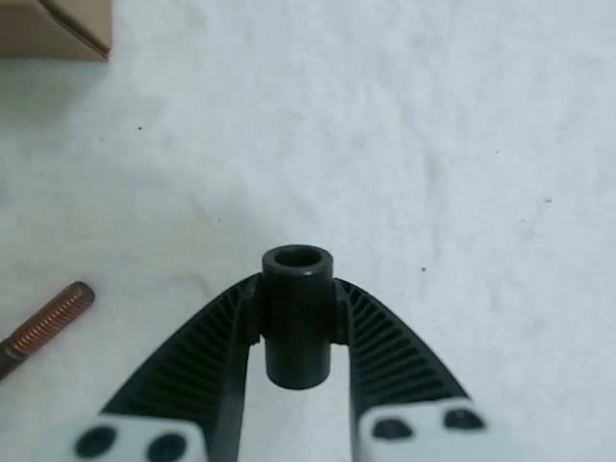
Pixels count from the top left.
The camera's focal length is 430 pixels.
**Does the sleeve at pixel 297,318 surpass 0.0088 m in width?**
Yes.

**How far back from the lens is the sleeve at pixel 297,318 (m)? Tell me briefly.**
Approximately 0.116 m.

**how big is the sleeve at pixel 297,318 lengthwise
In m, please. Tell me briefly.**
About 0.041 m, I think.

